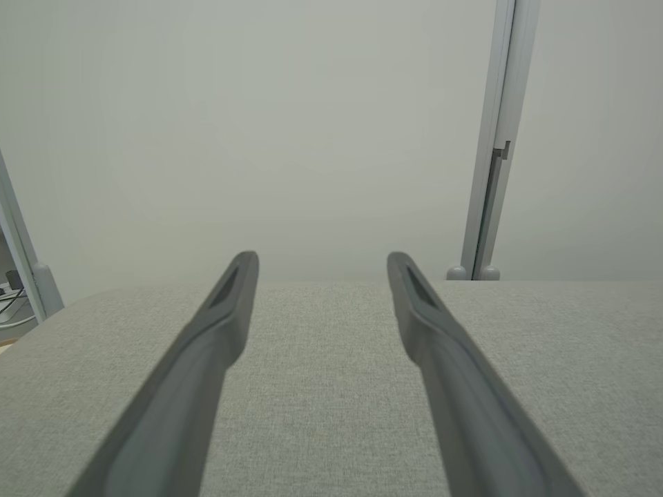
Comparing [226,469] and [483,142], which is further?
[483,142]

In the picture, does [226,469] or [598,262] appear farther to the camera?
[598,262]

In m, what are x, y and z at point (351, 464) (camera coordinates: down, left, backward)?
(0.134, -0.013, -0.210)

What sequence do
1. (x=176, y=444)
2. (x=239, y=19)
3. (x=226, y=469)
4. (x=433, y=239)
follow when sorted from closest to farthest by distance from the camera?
(x=176, y=444), (x=226, y=469), (x=239, y=19), (x=433, y=239)

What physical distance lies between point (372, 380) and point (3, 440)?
27.6 cm

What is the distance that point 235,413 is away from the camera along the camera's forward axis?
24.7 cm

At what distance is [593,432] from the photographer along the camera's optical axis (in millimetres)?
221

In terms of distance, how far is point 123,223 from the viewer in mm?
719

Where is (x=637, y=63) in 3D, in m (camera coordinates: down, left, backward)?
(-0.318, -0.524, -0.540)

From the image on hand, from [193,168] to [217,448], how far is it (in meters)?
0.562

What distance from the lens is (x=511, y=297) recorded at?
387 millimetres

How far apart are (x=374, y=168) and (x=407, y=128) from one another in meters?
0.094

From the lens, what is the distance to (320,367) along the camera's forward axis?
0.286 metres

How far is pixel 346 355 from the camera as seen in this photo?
0.978ft

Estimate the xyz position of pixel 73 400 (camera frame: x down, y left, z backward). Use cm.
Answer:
(12.2, 20.6, -26.6)

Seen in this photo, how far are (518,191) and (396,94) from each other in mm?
302

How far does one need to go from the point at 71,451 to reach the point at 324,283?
0.946 feet

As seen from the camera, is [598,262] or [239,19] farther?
[598,262]

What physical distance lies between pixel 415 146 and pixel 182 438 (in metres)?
0.632

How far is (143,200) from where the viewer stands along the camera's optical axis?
0.695 meters

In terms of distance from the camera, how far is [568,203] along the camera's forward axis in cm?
64.9

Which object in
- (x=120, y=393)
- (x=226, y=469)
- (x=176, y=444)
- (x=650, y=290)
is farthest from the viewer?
(x=650, y=290)

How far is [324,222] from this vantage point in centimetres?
69.3
